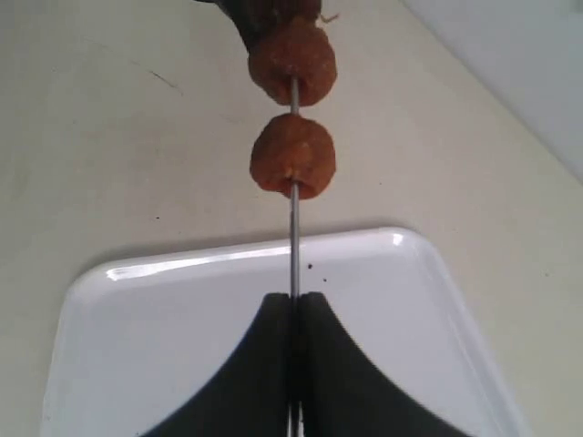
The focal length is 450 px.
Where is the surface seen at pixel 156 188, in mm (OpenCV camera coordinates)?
(-112, -10, 376)

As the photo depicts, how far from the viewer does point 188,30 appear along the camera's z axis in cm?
56.3

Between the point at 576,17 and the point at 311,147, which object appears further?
the point at 576,17

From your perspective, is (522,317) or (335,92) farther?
(335,92)

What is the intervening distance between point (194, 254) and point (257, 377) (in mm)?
254

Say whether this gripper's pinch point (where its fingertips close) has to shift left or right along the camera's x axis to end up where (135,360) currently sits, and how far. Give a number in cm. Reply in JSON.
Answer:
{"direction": "left", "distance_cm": 9.6}

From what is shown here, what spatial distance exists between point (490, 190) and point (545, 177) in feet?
0.20

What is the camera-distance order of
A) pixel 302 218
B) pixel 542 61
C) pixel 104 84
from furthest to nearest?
pixel 104 84, pixel 542 61, pixel 302 218

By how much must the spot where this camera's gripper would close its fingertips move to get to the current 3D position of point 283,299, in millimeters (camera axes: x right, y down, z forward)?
(-3, -9, -9)

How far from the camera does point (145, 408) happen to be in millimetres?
258

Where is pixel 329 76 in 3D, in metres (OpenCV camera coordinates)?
(0.011, -0.036, 0.129)

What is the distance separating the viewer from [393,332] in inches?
11.63

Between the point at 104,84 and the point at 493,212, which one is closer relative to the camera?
the point at 493,212

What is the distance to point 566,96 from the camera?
1.346 feet

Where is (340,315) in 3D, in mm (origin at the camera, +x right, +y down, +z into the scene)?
(34, 77, 303)

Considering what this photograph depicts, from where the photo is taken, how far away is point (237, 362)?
0.272ft

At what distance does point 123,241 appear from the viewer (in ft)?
1.11

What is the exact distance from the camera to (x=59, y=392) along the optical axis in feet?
0.86

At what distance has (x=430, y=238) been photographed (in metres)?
0.35

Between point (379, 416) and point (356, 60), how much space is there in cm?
51.6

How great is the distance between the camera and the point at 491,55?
50.3 centimetres

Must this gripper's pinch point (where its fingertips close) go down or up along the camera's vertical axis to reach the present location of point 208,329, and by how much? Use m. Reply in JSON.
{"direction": "down", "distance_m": 0.049}

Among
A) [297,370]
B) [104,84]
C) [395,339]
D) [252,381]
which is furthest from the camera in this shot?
[104,84]

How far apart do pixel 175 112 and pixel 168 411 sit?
28.6 centimetres

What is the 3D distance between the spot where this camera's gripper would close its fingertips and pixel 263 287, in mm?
197

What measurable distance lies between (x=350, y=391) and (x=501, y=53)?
0.50m

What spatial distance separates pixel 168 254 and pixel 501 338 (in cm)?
23.4
